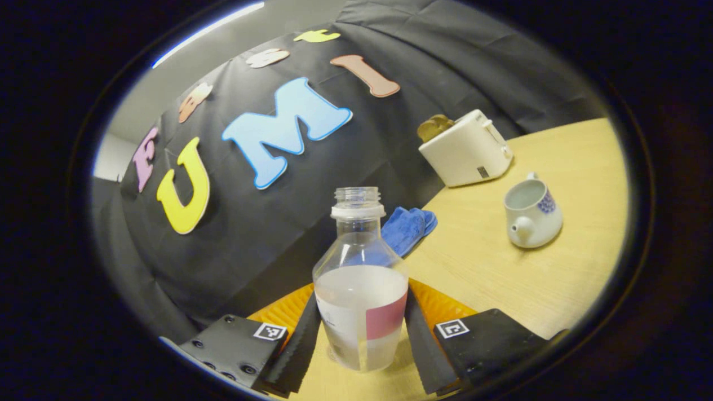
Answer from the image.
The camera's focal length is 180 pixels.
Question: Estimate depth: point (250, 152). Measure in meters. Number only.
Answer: 0.467

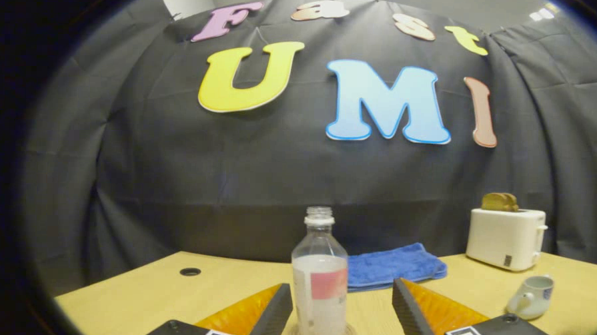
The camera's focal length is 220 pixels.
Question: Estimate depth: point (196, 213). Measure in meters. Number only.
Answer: 0.576

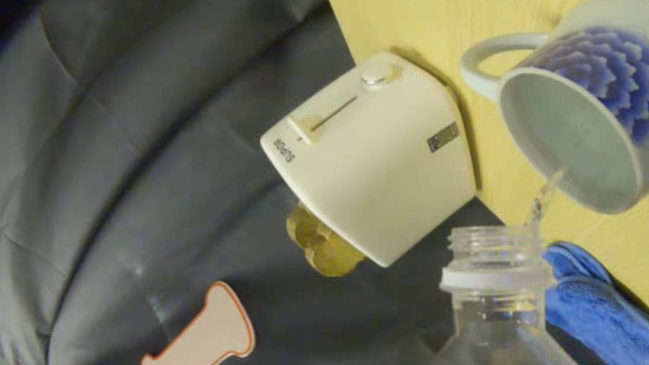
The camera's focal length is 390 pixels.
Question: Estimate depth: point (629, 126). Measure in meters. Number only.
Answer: 0.065

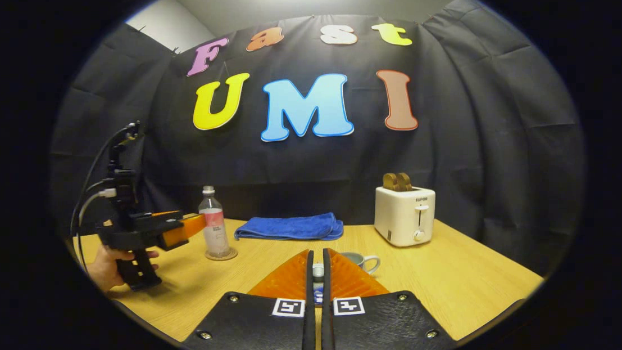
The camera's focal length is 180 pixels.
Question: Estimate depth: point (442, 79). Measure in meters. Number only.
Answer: 0.537

